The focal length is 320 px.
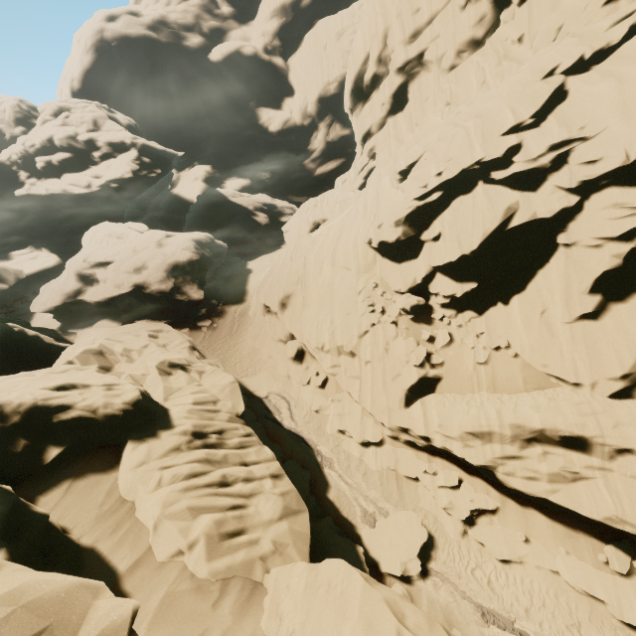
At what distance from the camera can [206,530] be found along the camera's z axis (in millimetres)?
9180

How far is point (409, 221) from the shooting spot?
1733 cm

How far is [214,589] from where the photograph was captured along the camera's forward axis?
7.97 metres

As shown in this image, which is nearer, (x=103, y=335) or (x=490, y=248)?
(x=490, y=248)

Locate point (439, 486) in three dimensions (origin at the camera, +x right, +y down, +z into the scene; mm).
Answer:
(5380, 7445, 14055)

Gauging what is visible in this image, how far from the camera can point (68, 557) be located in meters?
7.93

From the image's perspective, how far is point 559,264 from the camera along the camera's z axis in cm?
1315

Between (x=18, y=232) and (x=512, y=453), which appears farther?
(x=18, y=232)

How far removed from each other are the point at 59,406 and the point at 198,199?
183ft

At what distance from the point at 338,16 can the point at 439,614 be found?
9651 centimetres

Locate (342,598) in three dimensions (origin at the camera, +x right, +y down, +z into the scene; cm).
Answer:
(59, 677, 766)

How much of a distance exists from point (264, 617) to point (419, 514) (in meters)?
8.60

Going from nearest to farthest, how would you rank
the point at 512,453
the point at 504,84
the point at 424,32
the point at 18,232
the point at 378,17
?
the point at 512,453 → the point at 504,84 → the point at 424,32 → the point at 378,17 → the point at 18,232

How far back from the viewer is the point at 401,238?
1759 cm

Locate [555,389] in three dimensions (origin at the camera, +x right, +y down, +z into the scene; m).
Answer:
(9.49, 2.85, 12.73)

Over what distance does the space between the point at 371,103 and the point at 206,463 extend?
125ft

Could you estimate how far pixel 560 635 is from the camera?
10.0 meters

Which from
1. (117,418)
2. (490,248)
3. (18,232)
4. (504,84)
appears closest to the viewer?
(117,418)

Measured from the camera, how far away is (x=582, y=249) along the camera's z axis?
12438 millimetres

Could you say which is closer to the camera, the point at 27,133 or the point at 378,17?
the point at 378,17

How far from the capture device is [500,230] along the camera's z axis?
14008 millimetres

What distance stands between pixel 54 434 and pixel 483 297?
60.1ft

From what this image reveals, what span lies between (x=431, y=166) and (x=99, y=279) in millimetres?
29801
